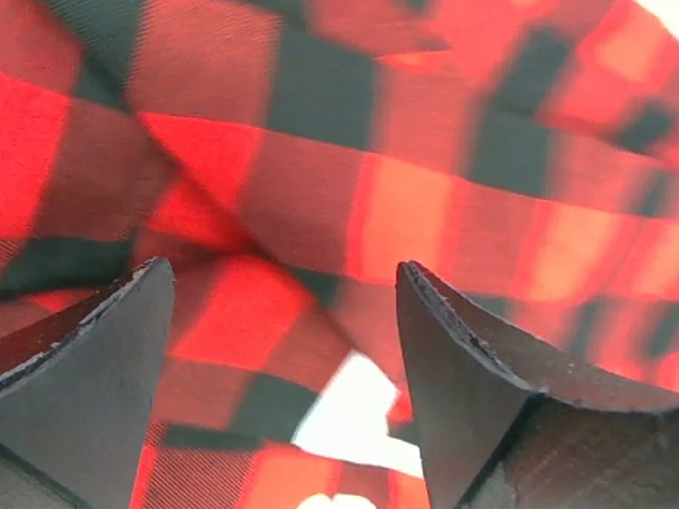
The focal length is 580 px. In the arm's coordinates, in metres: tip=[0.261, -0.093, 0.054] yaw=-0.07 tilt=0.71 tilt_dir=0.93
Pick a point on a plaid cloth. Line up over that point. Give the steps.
Plaid cloth: pixel (286, 69)
Spot straight below the gripper: (263, 249)
Error right in the image ≈ 0.008 m
Error up in the image ≈ 0.050 m
Image right, in the arm's axes = (cos(yaw), sin(yaw)) = (cos(-0.07), sin(-0.07)) = (0.998, -0.070)
Image up, in the arm's axes = (-sin(yaw), cos(yaw)) = (0.070, 0.998)
Move = error right · image right + error up · image up = 0.008 · (0.998, -0.070) + 0.050 · (0.070, 0.998) = (0.011, 0.049) m
Goal = tip + move = (0.261, -0.093) + (0.011, 0.049) = (0.272, -0.044) m
Length of the move = √(0.011² + 0.049²) = 0.050 m
Lined up to begin with (within 0.02 m)? 0.050 ≥ 0.02, so no
